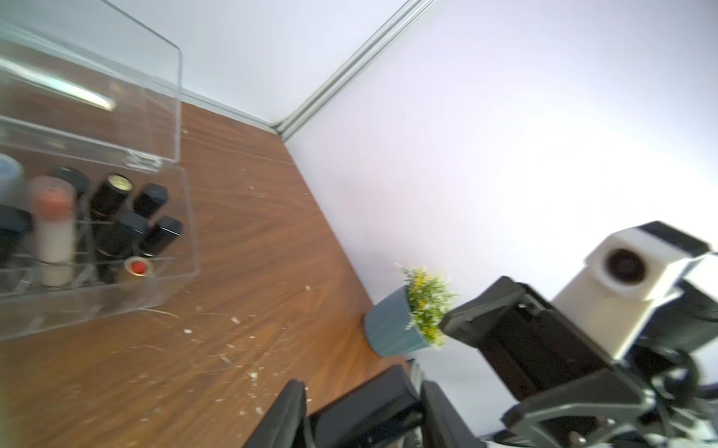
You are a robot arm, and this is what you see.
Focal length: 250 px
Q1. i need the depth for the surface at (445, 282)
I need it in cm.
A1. 63.2 centimetres

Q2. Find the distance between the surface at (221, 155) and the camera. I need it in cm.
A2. 44.4 centimetres

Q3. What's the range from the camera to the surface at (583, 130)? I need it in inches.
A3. 19.4 inches

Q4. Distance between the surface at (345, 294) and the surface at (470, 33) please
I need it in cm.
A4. 58.1 centimetres

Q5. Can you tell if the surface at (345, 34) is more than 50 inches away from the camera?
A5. nope

